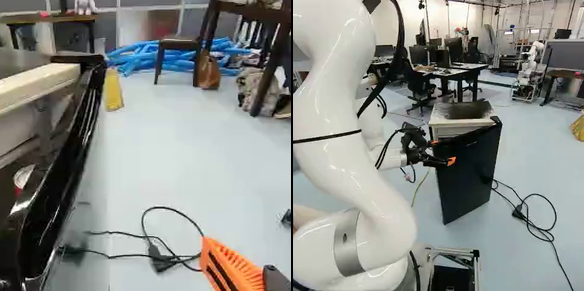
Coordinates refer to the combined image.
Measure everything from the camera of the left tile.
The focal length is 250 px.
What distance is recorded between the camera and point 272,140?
6.755 ft

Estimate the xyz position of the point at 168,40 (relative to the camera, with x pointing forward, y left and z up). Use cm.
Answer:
(303.1, -22.3, 110.8)

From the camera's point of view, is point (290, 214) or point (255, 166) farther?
point (255, 166)

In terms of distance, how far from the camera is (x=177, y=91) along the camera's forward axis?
115.21 inches

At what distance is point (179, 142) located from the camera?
6.418 ft

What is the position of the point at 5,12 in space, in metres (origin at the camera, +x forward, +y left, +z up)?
(2.872, 1.570, 1.494)

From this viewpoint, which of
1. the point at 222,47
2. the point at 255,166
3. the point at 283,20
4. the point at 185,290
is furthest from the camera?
the point at 222,47

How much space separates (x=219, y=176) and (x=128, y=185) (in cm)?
56.8

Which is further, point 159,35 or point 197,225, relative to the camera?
point 159,35

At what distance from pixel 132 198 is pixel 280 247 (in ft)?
2.352

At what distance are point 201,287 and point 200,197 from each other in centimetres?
55.3

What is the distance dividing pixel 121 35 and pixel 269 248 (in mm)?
3198

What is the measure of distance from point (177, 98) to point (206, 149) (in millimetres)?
978

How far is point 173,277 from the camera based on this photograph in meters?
0.949

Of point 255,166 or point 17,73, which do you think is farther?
point 255,166

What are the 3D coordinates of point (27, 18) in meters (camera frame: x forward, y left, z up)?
(2.777, 1.264, 1.355)

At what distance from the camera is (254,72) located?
2.405 meters

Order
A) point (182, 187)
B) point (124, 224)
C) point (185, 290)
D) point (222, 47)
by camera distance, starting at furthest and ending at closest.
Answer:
point (222, 47)
point (182, 187)
point (124, 224)
point (185, 290)

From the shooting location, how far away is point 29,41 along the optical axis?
10.482 feet

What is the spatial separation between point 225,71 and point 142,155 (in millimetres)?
2160

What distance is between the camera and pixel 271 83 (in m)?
2.323

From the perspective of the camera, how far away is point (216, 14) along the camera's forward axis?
115.54 inches

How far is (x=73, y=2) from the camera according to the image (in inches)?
125.16
